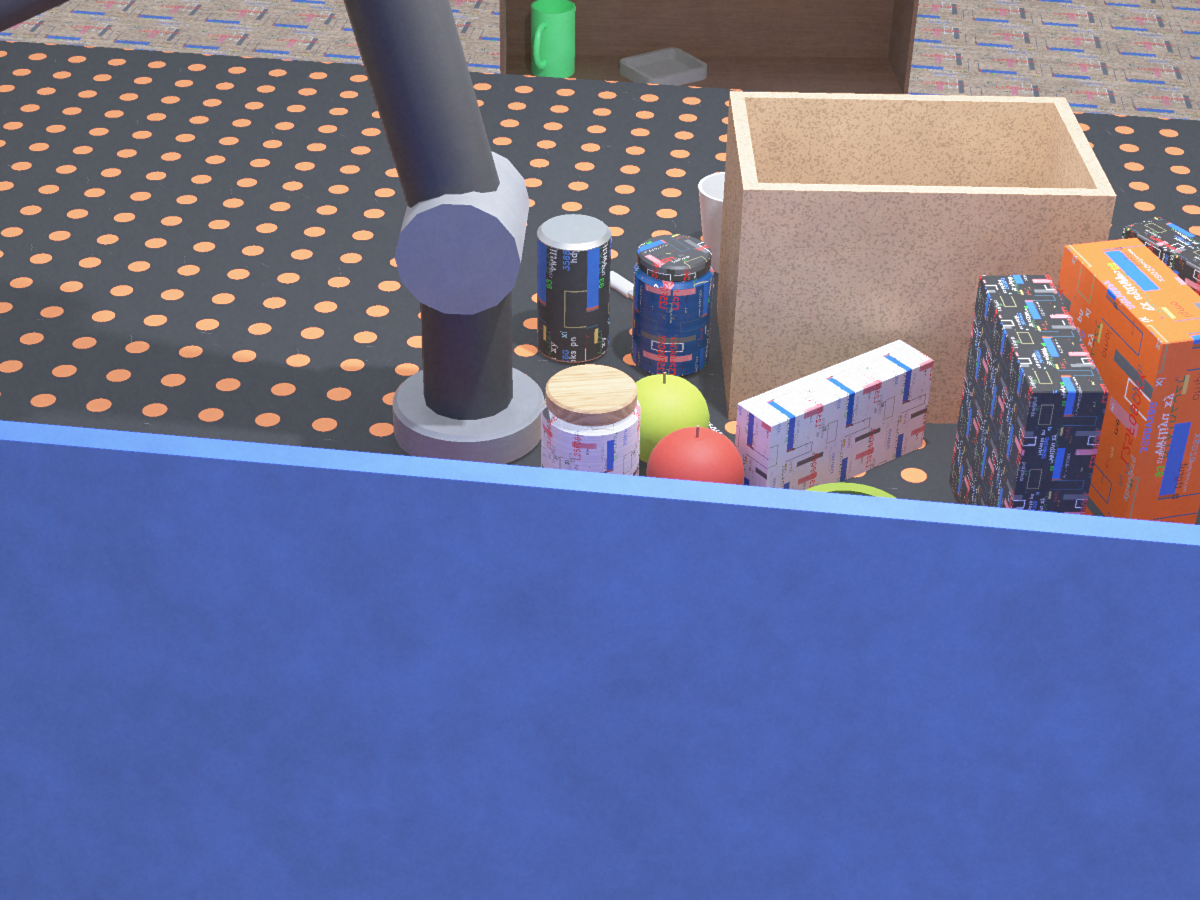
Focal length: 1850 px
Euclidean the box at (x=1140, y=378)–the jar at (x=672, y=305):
0.43 metres
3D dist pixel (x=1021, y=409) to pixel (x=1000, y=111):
0.44 metres
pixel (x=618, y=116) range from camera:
2.15 metres
